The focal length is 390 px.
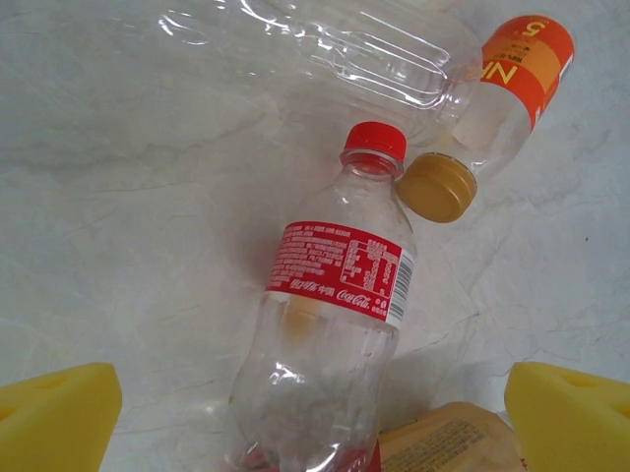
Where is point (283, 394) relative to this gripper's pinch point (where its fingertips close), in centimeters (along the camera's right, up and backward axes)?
(-1.1, -2.5, -5.3)

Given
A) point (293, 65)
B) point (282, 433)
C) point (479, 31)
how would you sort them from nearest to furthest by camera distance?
point (282, 433), point (293, 65), point (479, 31)

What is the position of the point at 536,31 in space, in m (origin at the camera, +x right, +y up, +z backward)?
(0.143, 0.129, -0.241)

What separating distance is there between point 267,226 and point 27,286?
0.334 feet

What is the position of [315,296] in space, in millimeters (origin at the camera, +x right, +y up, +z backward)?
(2, -22, -146)

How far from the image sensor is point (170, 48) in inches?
7.02

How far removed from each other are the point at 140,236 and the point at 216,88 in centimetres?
8.0

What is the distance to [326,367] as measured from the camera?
0.479 feet

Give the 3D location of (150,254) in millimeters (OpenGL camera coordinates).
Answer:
(-68, -7, -166)

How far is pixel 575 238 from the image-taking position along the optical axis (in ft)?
1.15

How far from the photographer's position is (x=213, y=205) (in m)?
0.18

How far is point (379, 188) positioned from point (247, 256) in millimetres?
70

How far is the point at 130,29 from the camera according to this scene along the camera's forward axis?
0.17 meters

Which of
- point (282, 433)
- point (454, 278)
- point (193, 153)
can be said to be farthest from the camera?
point (454, 278)

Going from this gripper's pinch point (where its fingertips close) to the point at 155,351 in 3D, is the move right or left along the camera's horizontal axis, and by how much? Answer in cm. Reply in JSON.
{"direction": "left", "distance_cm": 6.6}

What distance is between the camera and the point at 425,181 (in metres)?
0.21

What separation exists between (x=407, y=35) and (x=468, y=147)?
0.283 ft

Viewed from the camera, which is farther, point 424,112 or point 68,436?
point 424,112

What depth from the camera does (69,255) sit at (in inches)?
5.92

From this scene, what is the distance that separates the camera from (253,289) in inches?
7.40

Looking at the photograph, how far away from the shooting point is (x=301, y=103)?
0.21 m

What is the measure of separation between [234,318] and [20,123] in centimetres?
11.7

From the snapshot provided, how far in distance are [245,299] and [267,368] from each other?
0.141 ft

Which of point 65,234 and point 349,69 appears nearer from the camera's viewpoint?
point 65,234

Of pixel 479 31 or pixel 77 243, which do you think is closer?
pixel 77 243

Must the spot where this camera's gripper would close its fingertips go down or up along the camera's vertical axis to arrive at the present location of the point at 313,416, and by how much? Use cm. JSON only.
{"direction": "down", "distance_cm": 3.2}

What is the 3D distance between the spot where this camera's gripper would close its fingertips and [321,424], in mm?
61
